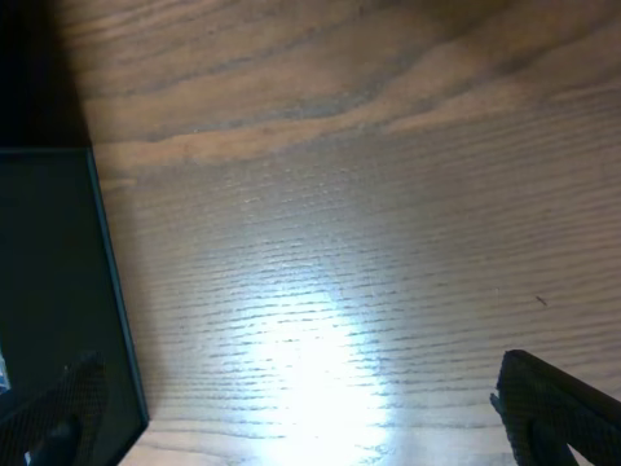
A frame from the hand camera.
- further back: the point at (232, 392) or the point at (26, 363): The point at (232, 392).
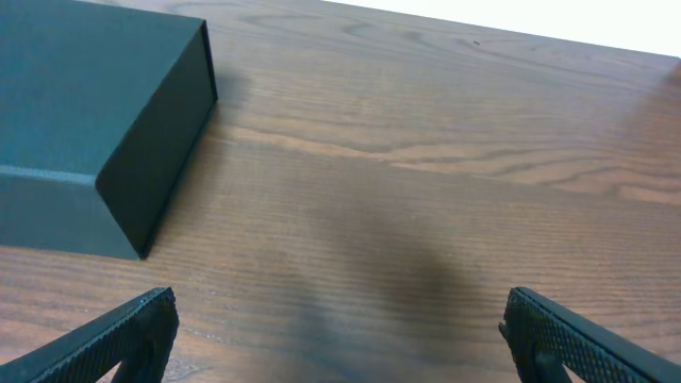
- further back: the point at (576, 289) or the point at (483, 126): The point at (483, 126).
